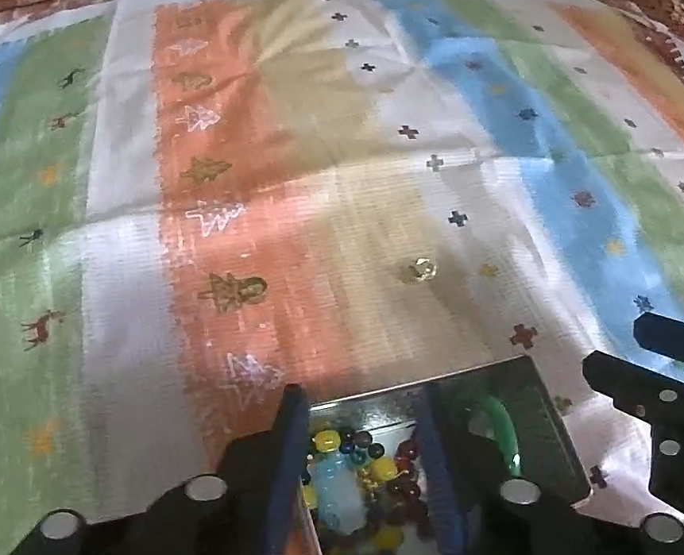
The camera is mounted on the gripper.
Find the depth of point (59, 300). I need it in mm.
Approximately 309 mm.

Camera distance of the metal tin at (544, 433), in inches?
I'd say 9.4 in.

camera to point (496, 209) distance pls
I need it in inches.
15.7 in or so.

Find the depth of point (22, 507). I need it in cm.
Approximately 22.4 cm.

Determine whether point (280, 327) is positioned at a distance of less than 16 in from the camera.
yes

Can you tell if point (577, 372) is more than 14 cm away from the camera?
yes

